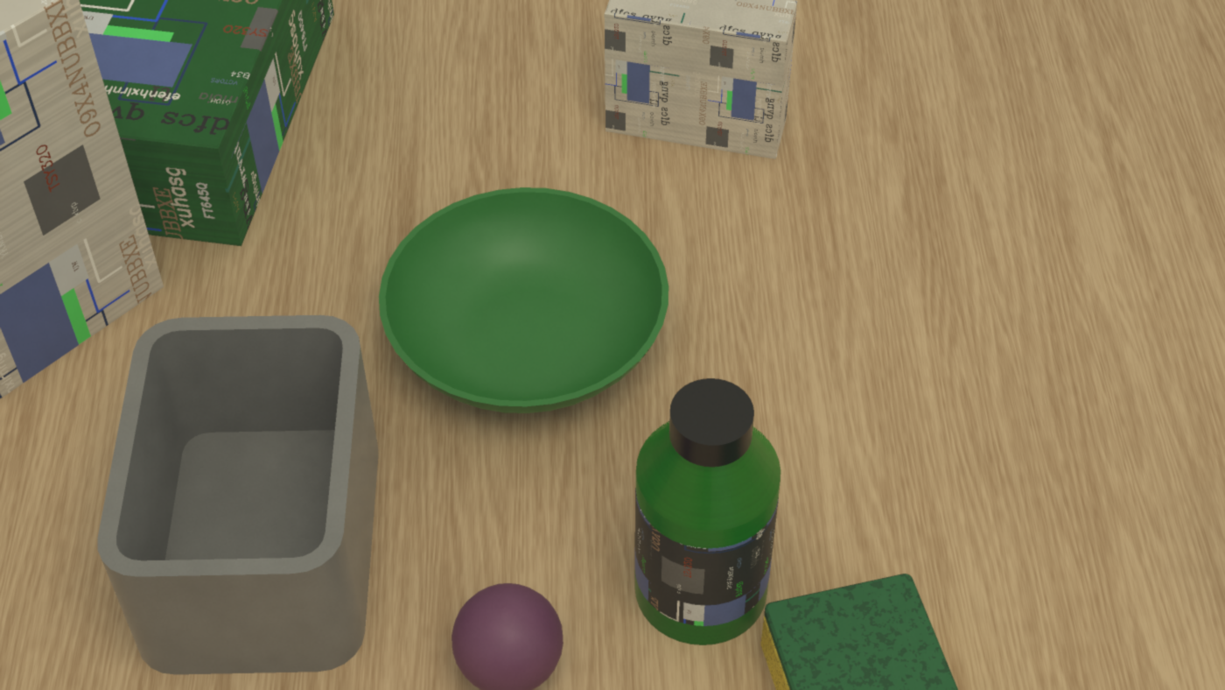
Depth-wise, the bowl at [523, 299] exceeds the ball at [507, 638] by 15.4 centimeters.
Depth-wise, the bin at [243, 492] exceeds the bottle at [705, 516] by 10.9 centimeters.
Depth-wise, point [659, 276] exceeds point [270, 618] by 12.0 centimeters.
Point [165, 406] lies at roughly 74.7 centimeters from the camera.
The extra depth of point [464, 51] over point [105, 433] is 15.6 centimeters.
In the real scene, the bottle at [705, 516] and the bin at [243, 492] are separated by 21.8 centimeters, point to point.
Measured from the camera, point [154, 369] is 72.9 centimeters away.
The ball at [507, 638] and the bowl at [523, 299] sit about 20.1 centimeters from each other.
